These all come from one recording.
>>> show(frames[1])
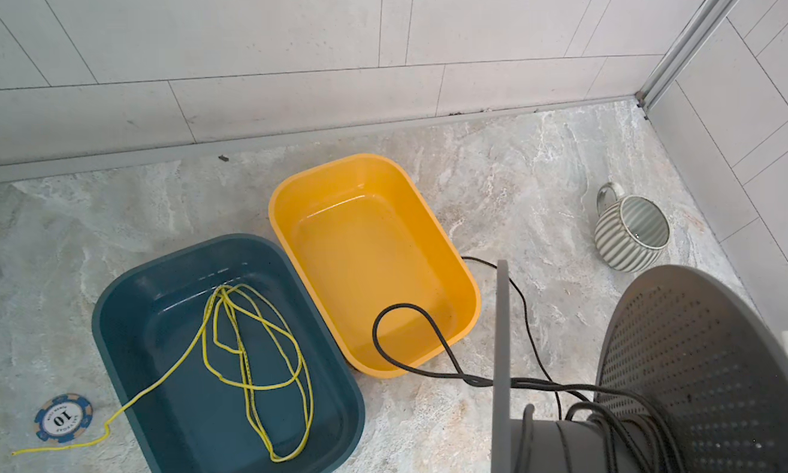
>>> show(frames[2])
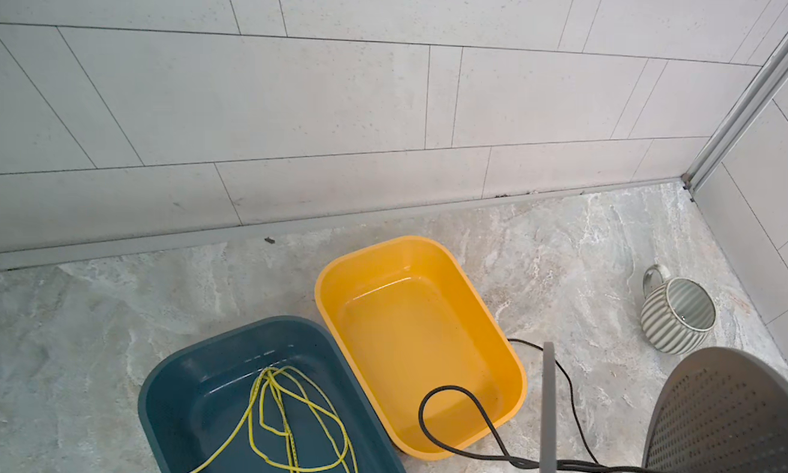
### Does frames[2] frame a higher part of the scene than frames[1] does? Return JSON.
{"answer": "yes"}

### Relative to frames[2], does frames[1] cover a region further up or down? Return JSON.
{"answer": "down"}

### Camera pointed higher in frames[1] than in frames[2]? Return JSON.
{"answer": "no"}

